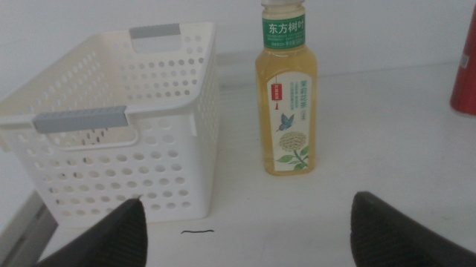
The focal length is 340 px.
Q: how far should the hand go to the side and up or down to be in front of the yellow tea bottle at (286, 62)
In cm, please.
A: Shift 4.2 cm right and 1.6 cm up.
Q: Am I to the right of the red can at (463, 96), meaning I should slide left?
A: nope
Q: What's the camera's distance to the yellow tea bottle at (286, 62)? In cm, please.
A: Roughly 31.7 cm from the viewpoint.
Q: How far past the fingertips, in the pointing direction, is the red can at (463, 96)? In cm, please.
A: That'd be 32.1 cm.
